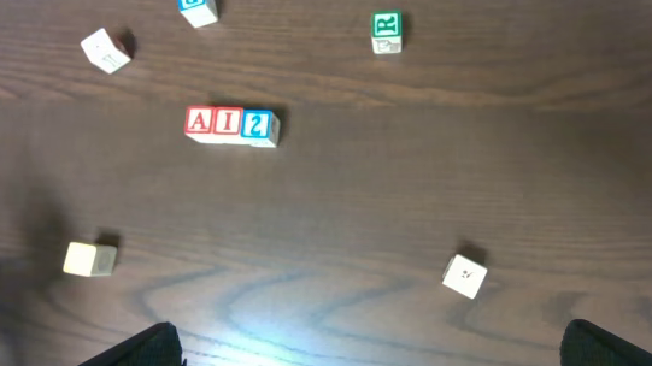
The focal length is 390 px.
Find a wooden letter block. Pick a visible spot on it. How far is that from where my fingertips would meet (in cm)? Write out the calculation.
Where the fingertips would meet: pixel (364, 352), depth ~ 9.5 cm
Wooden letter block: pixel (88, 263), depth ~ 38.7 cm
Ahead = object depth - fingertip depth = 38.7 - 9.5 = 29.2 cm
Right of the fingertips ~ -27.6 cm
Down from the fingertips ~ 1.9 cm
Straight-line distance = sqrt(ahead**2 + right**2 + down**2) = sqrt(29.2**2 + (-27.6)**2 + 1.9**2) = 40.2 cm
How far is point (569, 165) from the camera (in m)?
0.39
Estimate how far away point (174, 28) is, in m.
0.45
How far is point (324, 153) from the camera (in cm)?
41.1
